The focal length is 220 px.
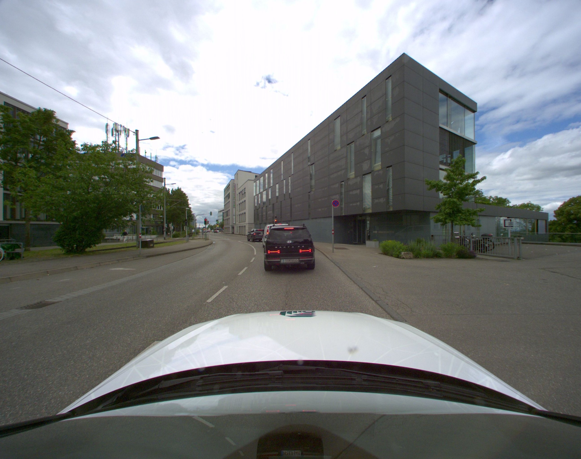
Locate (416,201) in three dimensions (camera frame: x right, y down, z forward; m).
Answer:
(8.44, -1.82, 15.10)

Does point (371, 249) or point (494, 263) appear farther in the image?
point (371, 249)

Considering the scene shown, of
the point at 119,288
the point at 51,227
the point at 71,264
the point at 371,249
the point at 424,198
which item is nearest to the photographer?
the point at 119,288

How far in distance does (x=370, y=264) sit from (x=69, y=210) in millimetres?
16665

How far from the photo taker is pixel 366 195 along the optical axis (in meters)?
17.9

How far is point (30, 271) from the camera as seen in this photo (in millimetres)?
7595

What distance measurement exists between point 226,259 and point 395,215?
47.9ft

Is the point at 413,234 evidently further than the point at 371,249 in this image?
Yes

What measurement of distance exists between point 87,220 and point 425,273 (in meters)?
16.9

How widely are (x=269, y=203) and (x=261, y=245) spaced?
70.5 ft

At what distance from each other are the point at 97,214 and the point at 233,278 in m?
11.7

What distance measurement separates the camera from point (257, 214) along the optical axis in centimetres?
4909

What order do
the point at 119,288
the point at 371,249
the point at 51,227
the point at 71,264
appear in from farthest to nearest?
the point at 51,227 → the point at 371,249 → the point at 71,264 → the point at 119,288

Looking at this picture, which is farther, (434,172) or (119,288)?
(434,172)

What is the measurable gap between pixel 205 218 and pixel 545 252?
34624 millimetres

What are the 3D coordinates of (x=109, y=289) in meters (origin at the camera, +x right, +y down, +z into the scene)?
(-5.22, 1.69, 6.12)

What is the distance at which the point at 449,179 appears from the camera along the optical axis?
39.6 ft

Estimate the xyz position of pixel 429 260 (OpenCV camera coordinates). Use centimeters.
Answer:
(617, 146, 992)

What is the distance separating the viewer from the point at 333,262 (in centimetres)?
951

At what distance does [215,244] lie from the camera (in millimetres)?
24657

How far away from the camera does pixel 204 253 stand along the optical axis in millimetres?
15372

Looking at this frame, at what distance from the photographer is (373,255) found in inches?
460

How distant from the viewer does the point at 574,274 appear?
6.99 meters
